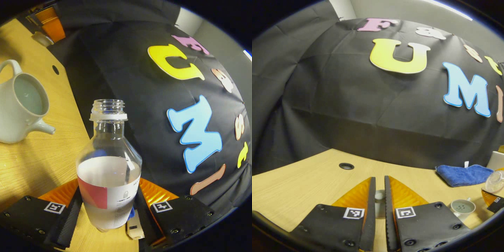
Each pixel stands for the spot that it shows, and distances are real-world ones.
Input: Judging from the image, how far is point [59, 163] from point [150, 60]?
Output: 602 mm
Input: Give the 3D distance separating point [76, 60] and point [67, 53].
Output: 77 mm
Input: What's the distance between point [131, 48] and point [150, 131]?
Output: 496 mm
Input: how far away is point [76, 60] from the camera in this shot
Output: 439 mm
